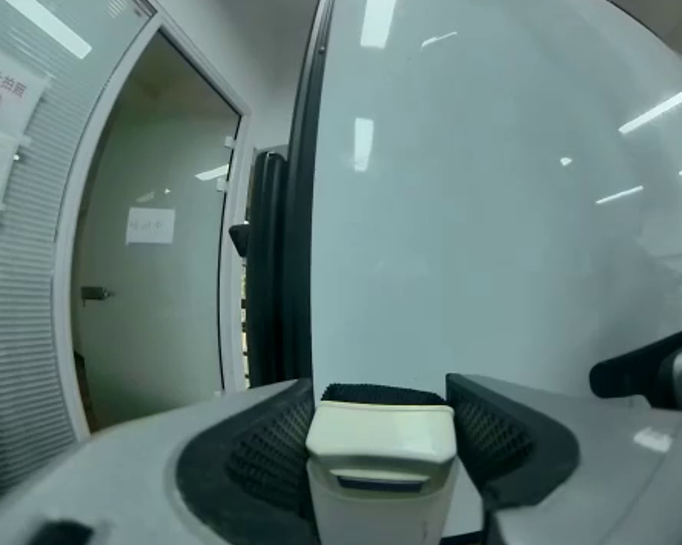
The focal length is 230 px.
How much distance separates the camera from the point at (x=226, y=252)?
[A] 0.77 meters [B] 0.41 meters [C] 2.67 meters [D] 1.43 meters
[D] 1.43 meters
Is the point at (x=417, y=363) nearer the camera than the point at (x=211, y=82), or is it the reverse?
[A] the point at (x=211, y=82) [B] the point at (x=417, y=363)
[B] the point at (x=417, y=363)
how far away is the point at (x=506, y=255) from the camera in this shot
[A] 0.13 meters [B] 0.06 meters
[A] 0.13 meters
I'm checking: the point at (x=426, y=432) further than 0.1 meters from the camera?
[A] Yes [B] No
[B] No
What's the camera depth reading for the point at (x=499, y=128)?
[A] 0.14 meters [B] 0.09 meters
[A] 0.14 meters
